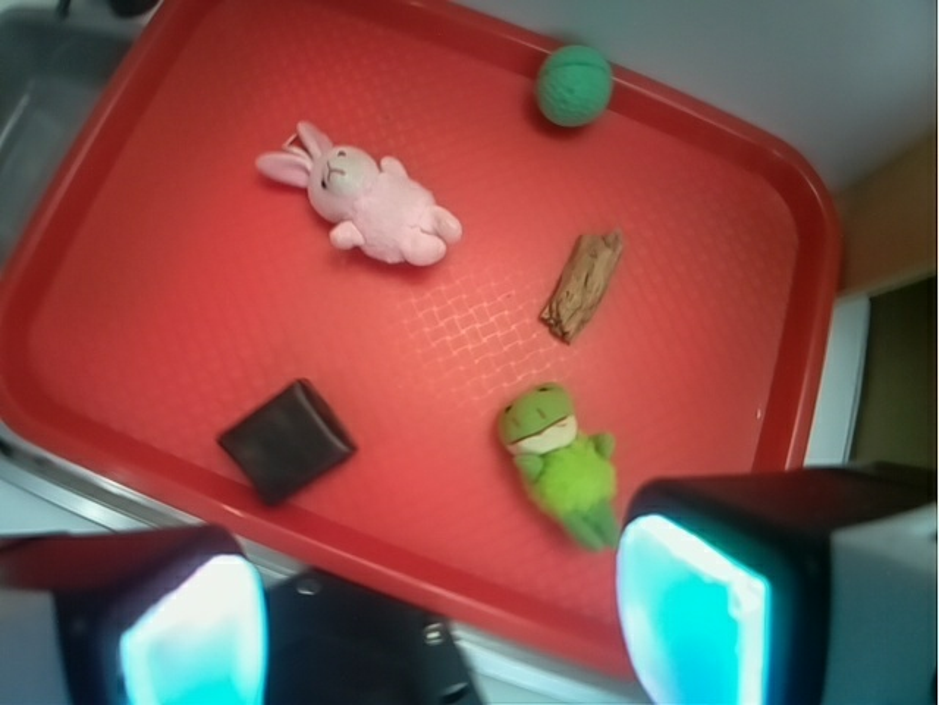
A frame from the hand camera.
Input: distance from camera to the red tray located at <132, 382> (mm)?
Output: Its depth is about 249 millimeters.
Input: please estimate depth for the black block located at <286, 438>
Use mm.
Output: It's 234 millimeters away.
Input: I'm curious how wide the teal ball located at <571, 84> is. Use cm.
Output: 4.4 centimeters
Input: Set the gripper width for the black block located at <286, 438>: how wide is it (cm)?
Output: Just about 5.2 centimeters.
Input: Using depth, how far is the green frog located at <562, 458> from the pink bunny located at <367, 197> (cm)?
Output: About 16.8 centimeters, straight-line.
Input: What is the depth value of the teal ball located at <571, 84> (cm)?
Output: The teal ball located at <571, 84> sits about 26.8 centimeters away.
